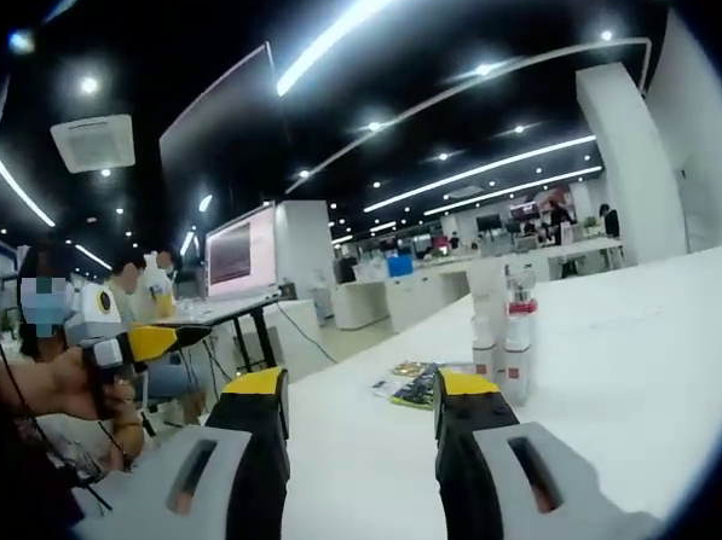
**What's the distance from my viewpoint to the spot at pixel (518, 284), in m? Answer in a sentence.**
The camera sees the spot at pixel (518, 284) at a depth of 0.28 metres.

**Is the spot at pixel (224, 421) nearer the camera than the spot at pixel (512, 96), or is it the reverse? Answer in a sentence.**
From the camera's viewpoint, the closer of the spot at pixel (224, 421) and the spot at pixel (512, 96) is the spot at pixel (224, 421).

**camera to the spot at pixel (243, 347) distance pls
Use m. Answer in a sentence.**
The distance between the camera and the spot at pixel (243, 347) comes out to 1.47 metres.

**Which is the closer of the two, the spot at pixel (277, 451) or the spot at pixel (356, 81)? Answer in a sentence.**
Depth-wise, of the spot at pixel (277, 451) and the spot at pixel (356, 81), the nearer is the spot at pixel (277, 451).

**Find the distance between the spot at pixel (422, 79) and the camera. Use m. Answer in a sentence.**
The spot at pixel (422, 79) has a depth from the camera of 2.09 metres.

